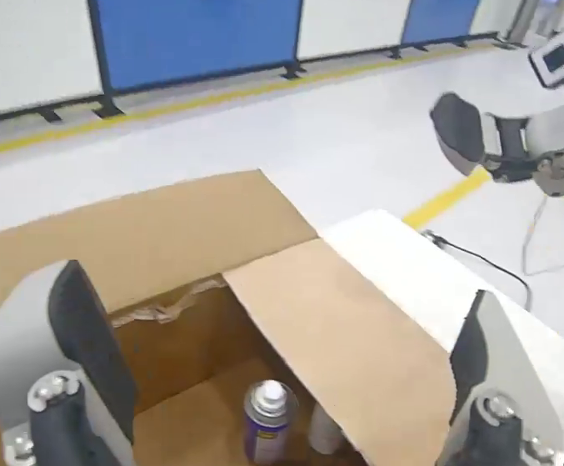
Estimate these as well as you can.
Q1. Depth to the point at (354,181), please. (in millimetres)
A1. Maybe 2061 millimetres.

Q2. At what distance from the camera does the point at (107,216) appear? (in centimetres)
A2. Looks like 37.0 centimetres.

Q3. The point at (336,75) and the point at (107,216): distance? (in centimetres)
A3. Straight line: 321.2 centimetres.

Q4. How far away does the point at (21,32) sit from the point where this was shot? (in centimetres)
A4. The camera is 186.0 centimetres from the point at (21,32).

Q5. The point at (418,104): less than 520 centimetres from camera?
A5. yes

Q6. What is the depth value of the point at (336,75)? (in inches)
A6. Depth: 129.1 inches.

